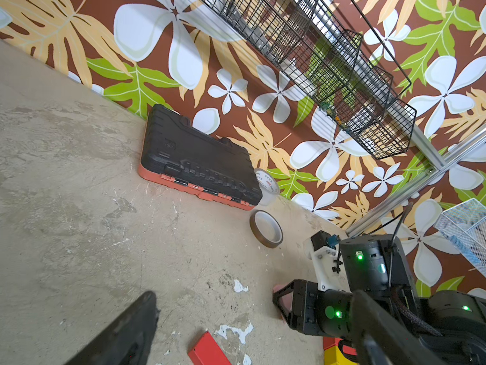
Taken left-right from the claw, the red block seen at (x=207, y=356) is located 5.4 centimeters left.
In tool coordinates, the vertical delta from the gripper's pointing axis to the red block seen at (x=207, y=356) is 20.3 centimeters down.
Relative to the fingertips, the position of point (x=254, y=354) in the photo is lower.
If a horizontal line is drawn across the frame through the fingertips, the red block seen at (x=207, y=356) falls below it.
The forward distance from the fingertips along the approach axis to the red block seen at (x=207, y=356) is 8.3 centimeters.
